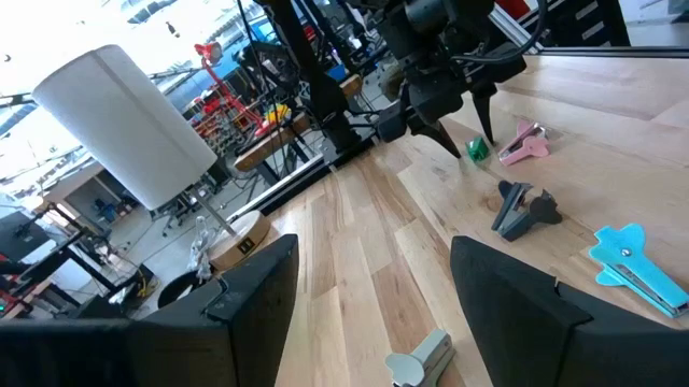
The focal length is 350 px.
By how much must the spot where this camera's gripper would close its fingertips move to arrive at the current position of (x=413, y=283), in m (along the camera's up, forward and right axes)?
(-0.067, 0.236, 0.056)

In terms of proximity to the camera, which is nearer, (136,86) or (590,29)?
(136,86)

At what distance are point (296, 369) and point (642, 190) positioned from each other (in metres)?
0.344

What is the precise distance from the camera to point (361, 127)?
0.782 meters

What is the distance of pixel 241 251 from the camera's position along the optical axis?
0.665m

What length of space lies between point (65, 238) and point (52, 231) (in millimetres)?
139

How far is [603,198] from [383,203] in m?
0.273

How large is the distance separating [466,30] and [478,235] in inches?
7.93

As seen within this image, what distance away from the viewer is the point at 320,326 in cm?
37.9

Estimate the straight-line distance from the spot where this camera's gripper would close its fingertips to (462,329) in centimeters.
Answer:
20.1

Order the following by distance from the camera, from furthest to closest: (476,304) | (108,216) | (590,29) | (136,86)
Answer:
(108,216) → (590,29) → (136,86) → (476,304)

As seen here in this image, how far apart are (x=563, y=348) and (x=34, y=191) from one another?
533.8 cm

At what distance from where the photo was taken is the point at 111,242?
4.359 metres

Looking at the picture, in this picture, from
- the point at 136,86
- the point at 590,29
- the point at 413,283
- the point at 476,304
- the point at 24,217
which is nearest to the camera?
the point at 476,304

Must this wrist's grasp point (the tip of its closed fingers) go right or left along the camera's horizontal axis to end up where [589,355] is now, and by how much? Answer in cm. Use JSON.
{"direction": "right", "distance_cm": 2.9}

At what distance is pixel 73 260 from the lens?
12.119 feet

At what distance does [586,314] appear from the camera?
6.2 cm

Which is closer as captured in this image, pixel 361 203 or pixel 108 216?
pixel 361 203

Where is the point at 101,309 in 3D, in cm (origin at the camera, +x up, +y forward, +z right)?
(-100.5, 309.2, -220.0)

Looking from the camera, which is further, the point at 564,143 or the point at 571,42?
the point at 571,42

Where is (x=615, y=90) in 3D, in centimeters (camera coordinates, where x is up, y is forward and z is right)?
(12.3, 39.8, 31.0)

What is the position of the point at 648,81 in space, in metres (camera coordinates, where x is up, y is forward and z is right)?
(0.126, 0.375, 0.328)

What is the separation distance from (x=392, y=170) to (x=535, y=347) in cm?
52.3

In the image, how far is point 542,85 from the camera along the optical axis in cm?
51.1

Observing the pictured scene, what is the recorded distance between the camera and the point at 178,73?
13.866ft

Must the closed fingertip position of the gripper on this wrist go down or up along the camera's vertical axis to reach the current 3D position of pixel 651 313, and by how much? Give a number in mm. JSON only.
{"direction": "down", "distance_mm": 50}

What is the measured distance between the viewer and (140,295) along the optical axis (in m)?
3.622
